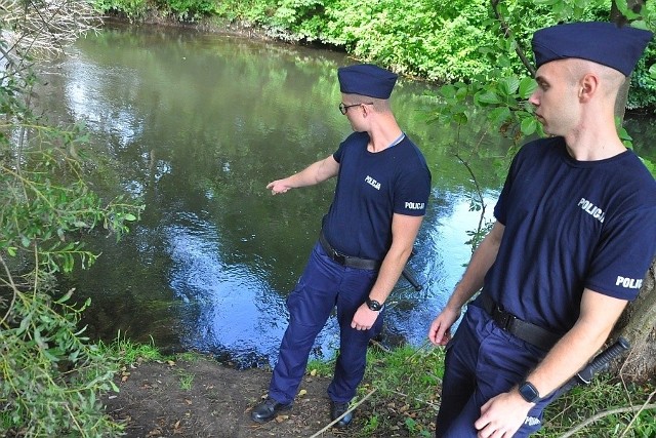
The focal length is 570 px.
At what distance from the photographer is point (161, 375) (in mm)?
4090

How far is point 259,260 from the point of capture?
21.7 ft

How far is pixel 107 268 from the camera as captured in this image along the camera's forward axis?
236 inches

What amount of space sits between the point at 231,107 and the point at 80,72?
398 cm

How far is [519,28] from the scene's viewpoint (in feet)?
13.0

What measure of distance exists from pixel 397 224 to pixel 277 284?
3493mm

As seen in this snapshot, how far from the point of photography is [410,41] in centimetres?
1708

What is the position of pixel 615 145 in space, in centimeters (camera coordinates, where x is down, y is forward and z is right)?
(-23, 179, 91)

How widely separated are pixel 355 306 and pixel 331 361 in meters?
1.66

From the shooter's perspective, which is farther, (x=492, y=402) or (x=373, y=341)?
(x=373, y=341)

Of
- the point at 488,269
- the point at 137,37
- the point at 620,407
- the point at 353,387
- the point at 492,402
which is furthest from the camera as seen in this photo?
the point at 137,37

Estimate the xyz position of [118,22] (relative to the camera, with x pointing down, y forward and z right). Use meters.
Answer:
(-7.70, 22.12, -8.20)

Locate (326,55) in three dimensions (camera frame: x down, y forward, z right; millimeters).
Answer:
(-6215, 21578, -59)

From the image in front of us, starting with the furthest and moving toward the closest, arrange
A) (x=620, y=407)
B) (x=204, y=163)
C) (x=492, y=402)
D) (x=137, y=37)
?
(x=137, y=37), (x=204, y=163), (x=620, y=407), (x=492, y=402)

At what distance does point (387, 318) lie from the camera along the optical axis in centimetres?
586

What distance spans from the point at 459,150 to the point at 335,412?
8864 millimetres

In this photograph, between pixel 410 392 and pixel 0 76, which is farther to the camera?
pixel 410 392

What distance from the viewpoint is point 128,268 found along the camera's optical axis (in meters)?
6.05

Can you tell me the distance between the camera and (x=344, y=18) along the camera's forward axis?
69.5 feet

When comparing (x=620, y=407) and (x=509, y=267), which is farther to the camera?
(x=620, y=407)

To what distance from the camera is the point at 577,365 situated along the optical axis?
1762 millimetres

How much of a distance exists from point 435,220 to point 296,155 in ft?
10.3

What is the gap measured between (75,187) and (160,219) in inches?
203
